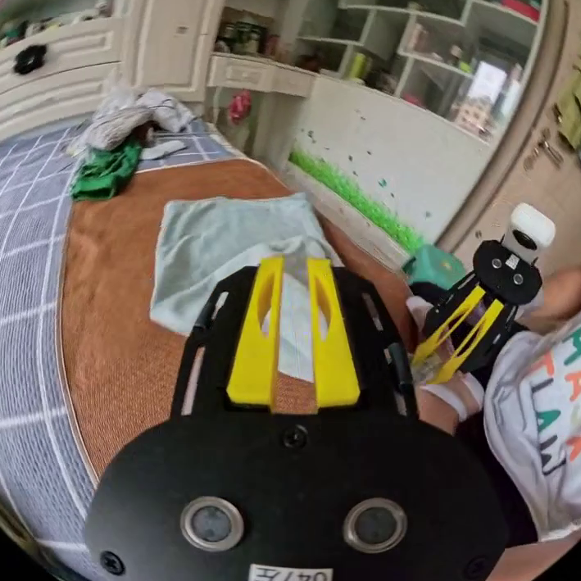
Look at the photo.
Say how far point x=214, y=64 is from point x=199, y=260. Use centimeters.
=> 153.5 cm
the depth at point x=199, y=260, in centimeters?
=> 50.1 cm
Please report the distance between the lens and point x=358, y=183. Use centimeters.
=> 179.2 cm
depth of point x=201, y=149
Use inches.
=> 36.2 in
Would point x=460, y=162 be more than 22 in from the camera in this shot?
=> Yes
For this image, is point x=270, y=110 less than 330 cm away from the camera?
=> Yes
